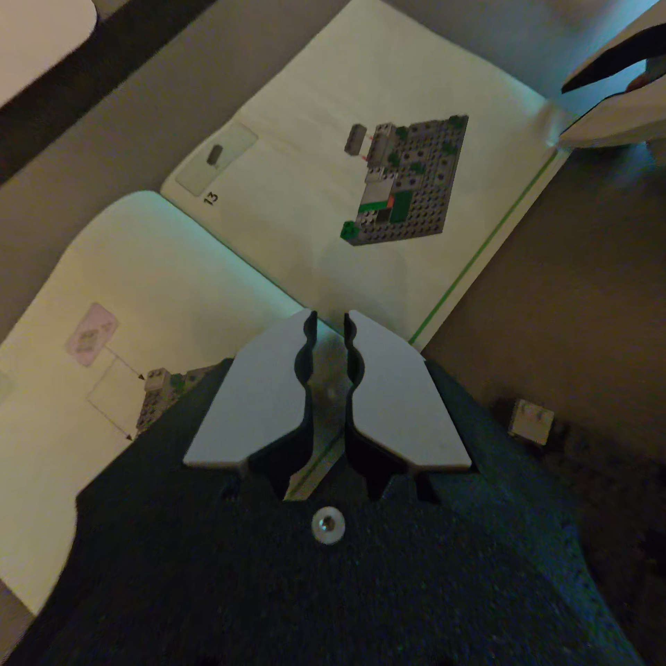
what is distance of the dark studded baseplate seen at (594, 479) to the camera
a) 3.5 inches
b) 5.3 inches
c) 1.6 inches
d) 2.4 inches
b)
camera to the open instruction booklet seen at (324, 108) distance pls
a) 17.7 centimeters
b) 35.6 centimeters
a)
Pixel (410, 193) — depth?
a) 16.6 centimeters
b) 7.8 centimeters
a)
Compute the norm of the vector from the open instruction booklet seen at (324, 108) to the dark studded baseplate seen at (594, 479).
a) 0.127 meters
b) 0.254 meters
b)
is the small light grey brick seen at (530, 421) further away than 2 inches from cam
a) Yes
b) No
a)
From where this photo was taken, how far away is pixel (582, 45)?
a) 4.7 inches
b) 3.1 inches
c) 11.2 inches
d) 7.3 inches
d)
